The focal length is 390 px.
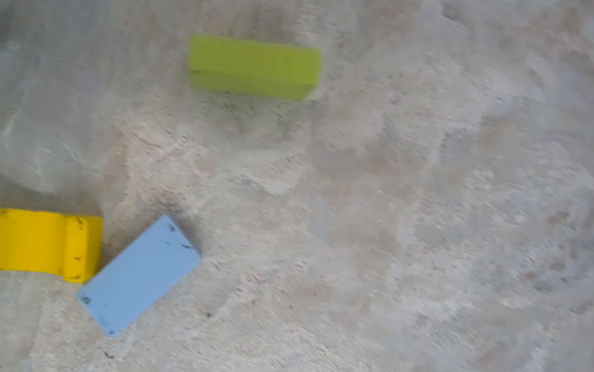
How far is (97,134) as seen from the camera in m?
0.193

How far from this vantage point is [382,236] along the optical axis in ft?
0.737

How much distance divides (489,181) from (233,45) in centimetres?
15.7

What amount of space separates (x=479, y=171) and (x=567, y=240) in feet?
0.212

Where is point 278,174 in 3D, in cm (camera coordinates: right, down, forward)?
(-1.2, -0.4, 21.3)

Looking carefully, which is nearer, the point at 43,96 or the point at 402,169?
the point at 43,96

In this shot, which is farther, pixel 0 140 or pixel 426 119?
pixel 426 119

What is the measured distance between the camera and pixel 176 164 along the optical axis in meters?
0.201

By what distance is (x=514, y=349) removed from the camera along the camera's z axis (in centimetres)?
24.0

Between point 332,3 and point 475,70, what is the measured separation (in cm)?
8.5

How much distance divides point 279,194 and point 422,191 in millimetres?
80

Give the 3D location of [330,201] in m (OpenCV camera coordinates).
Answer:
(0.016, 0.010, 0.219)

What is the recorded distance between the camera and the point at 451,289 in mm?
232

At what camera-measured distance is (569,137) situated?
250mm

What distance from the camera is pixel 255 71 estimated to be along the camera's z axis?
0.182 meters

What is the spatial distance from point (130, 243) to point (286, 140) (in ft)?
0.323

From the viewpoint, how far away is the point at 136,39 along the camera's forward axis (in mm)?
199

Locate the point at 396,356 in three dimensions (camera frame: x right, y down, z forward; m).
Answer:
(0.055, 0.092, 0.224)

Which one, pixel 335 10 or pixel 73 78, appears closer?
pixel 73 78

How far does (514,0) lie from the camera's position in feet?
0.802

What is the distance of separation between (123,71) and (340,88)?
11.5cm
